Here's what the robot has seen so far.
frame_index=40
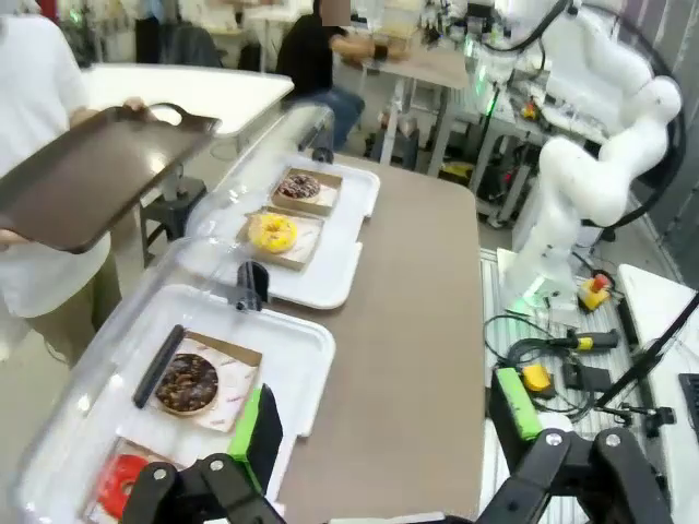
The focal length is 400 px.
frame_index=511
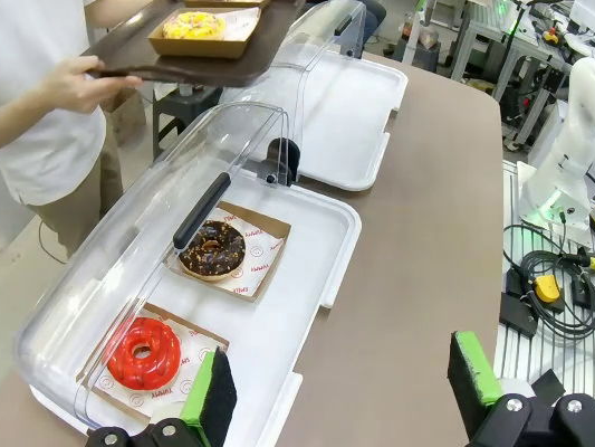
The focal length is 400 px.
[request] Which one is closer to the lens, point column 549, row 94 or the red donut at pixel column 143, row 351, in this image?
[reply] The red donut at pixel column 143, row 351
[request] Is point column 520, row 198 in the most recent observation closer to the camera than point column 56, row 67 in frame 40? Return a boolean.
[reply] False
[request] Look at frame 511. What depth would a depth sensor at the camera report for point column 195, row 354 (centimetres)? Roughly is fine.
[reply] 45 cm
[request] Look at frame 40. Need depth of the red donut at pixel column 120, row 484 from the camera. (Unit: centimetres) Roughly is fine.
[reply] 36 cm
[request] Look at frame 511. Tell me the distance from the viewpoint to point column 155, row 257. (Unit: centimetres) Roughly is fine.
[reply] 34 cm
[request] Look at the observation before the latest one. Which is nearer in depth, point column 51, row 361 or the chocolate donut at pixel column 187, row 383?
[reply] The chocolate donut at pixel column 187, row 383
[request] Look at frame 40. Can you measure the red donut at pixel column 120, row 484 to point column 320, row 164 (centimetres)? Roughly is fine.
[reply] 80 cm
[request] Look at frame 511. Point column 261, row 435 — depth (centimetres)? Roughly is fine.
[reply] 39 cm
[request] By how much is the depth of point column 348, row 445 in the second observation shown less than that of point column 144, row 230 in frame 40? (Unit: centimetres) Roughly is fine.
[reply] 121 cm
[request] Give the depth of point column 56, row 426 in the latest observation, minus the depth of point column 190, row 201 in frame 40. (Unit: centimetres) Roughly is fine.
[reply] -113 cm
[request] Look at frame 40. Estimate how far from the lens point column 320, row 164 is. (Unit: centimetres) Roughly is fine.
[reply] 95 cm
